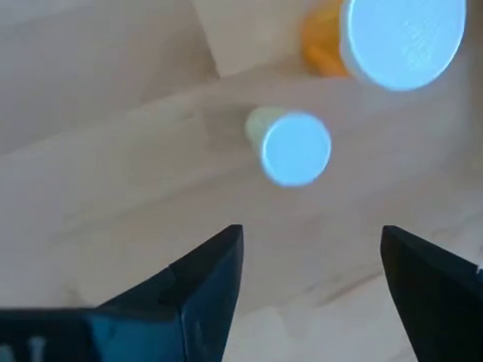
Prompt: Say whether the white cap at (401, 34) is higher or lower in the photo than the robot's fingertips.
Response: Higher.

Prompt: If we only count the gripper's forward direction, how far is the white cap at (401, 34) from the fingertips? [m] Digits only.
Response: 0.021

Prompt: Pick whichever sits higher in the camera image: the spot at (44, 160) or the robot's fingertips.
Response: The spot at (44, 160).

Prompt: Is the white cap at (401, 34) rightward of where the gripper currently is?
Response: Yes.

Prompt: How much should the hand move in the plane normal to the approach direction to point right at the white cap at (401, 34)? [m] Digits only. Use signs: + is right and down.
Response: (0.028, -0.063)

